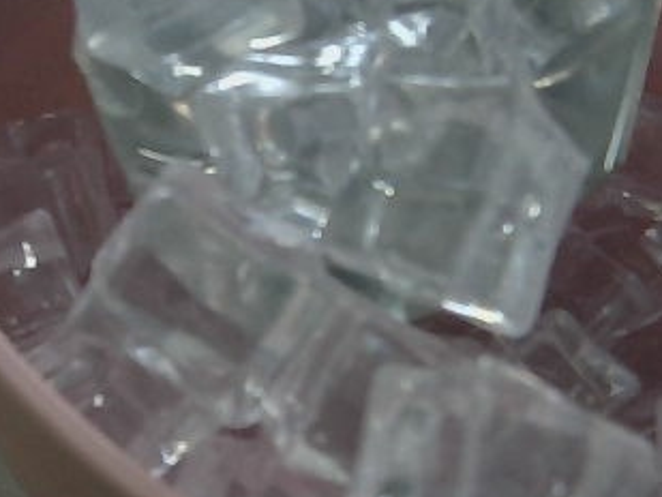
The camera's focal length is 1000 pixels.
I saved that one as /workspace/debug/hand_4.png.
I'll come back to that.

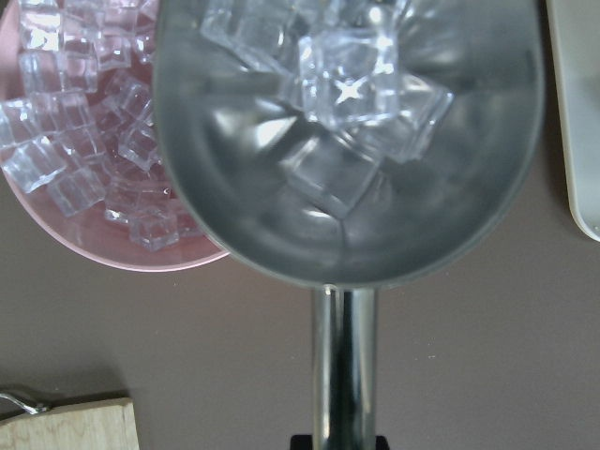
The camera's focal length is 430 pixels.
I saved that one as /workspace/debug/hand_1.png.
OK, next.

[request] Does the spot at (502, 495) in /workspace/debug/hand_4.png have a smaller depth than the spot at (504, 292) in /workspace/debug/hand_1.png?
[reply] Yes.
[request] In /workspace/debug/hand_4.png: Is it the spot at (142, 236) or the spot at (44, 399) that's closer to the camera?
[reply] The spot at (44, 399).
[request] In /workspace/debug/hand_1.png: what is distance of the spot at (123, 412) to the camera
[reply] 12.3in.
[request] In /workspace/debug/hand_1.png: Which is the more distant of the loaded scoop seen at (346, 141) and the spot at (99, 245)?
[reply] The spot at (99, 245).
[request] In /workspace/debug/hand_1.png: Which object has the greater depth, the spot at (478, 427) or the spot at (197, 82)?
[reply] The spot at (478, 427).
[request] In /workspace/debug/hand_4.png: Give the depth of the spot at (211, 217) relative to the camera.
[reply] 5.3in.
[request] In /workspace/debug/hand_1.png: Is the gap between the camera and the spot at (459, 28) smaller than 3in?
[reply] No.
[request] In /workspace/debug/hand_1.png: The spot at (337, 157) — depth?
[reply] 4.9in.
